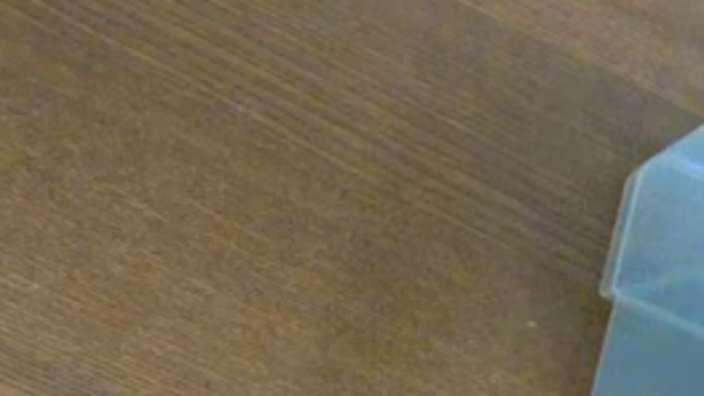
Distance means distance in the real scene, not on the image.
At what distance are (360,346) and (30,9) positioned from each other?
20.2cm

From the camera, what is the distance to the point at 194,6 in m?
0.388

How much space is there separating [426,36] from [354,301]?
0.436 feet

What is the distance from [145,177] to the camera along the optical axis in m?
0.357

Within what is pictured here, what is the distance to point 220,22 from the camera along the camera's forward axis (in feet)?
1.281

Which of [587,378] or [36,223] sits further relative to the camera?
[587,378]

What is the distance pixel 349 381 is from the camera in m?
0.363

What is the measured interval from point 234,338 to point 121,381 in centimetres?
4.9

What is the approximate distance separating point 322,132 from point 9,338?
16.2cm

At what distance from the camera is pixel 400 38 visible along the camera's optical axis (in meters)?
0.420

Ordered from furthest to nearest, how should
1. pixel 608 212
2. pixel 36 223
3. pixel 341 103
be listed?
pixel 608 212, pixel 341 103, pixel 36 223

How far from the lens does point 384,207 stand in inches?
15.41

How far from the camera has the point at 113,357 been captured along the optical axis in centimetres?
33.2

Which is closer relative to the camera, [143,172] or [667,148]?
[143,172]

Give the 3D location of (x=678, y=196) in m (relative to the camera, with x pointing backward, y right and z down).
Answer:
(-0.389, 0.128, 0.000)

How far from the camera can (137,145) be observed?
36.0 centimetres

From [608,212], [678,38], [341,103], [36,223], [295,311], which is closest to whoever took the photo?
[36,223]

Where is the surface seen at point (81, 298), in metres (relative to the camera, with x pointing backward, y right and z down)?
(-0.334, -0.107, 0.040)

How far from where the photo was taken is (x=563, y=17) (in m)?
0.454

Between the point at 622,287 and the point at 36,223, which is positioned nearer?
the point at 36,223

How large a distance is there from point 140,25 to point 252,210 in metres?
0.096

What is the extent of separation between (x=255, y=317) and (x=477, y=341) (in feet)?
0.319

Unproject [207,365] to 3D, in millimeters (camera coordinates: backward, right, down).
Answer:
(-344, -58, 67)
